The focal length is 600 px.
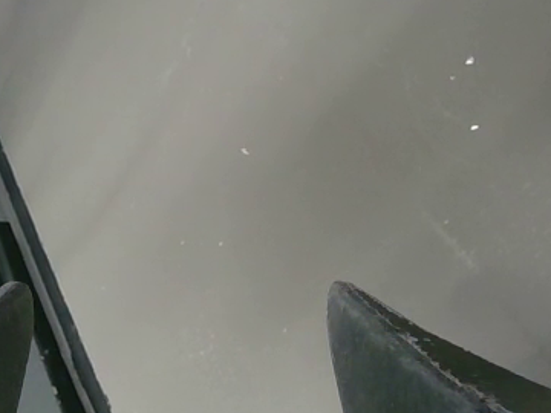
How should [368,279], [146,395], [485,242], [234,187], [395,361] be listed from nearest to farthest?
[395,361] → [485,242] → [368,279] → [234,187] → [146,395]

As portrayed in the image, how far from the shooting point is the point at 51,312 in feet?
1.091

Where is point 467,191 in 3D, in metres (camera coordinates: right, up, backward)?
(0.059, 0.004, -0.195)

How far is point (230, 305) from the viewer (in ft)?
0.818

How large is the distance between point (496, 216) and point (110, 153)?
194mm

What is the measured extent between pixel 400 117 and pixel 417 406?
132mm

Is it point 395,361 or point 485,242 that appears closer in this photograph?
point 395,361

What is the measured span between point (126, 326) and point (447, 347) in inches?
8.37

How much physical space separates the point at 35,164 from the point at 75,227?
0.199 feet

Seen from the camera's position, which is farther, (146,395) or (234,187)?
(146,395)

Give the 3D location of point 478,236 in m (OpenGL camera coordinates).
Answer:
(0.061, -0.009, -0.192)

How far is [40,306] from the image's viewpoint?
1.111ft

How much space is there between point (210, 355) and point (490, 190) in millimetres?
131

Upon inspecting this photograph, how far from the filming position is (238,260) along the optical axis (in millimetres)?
249

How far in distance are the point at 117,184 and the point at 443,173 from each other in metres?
0.169

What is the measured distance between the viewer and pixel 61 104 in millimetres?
340

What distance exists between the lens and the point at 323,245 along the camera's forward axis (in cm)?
22.5

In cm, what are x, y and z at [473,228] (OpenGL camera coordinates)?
(6.0, -0.7, -19.3)

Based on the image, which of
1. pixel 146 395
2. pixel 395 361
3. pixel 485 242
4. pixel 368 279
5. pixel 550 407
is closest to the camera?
pixel 550 407

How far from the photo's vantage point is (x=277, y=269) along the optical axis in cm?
23.6

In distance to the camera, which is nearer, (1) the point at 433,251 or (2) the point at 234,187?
(1) the point at 433,251

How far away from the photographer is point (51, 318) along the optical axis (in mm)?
332

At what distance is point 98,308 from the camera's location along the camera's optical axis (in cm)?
30.3
